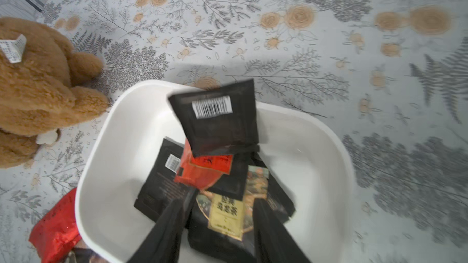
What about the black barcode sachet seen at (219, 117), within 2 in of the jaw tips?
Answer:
no
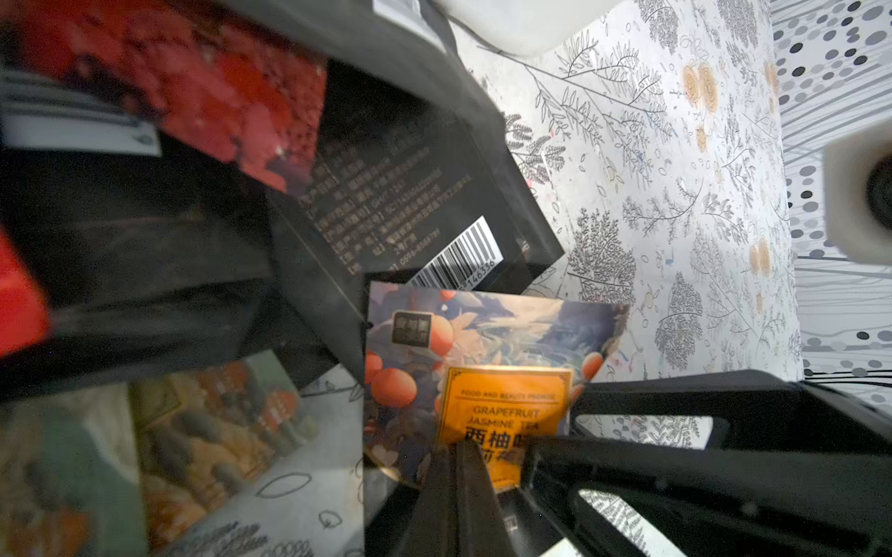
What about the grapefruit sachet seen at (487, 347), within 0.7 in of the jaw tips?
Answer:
no
